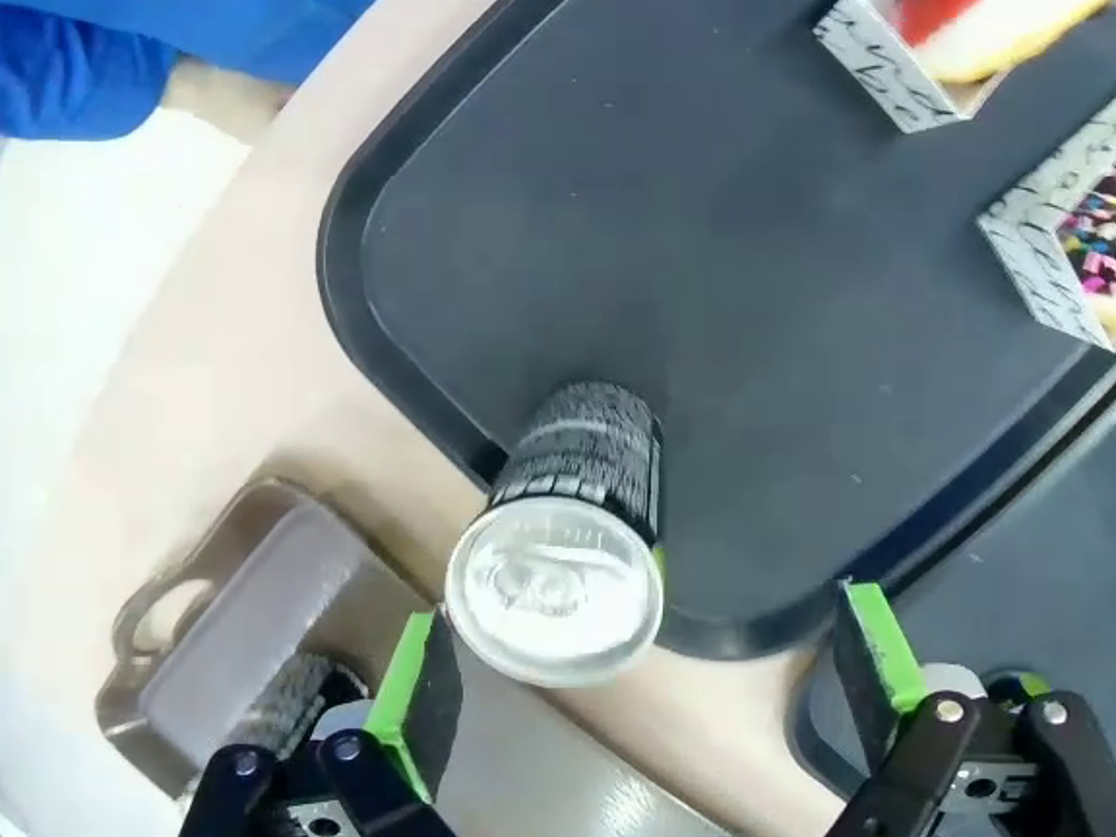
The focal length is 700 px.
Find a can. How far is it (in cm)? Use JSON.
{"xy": [553, 582], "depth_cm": 15.7}
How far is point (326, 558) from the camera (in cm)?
29.5
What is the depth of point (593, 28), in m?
0.220
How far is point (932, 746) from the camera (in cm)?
8.0
